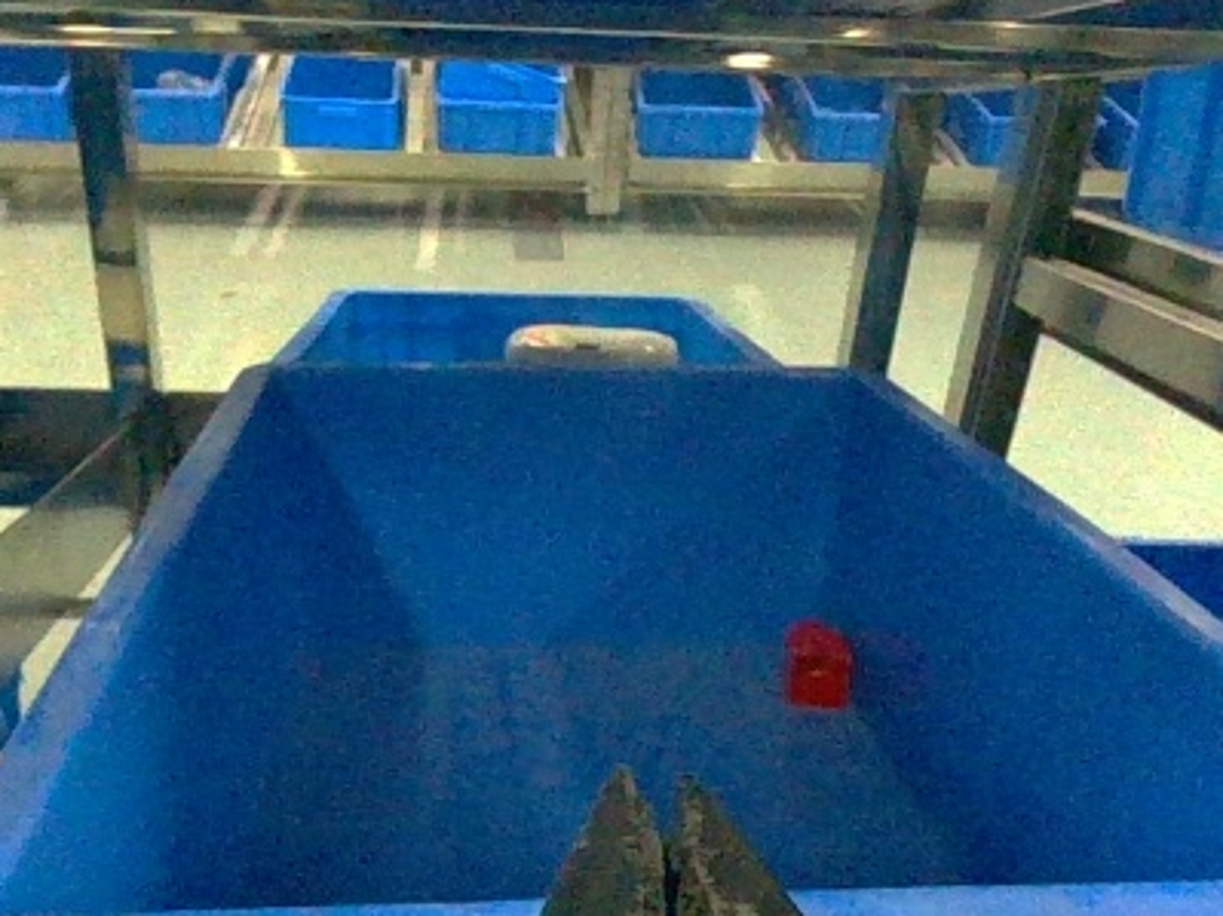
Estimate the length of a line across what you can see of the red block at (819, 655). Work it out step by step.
Real size: about 5.2 cm
Opposite edges: (819, 620), (819, 709)
Size in the image = 709 - 620 = 89 px
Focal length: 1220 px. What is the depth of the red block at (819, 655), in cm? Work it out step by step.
Depth = focal length * real size / size in the image = 1220 * 5.2 / 89 = 71.3 cm
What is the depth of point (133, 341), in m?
1.074
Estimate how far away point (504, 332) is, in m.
1.109
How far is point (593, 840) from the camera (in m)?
0.085
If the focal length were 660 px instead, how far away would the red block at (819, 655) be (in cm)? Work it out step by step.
Depth = focal length * real size / size in the image = 660 * 5.2 / 89 = 38.6 cm
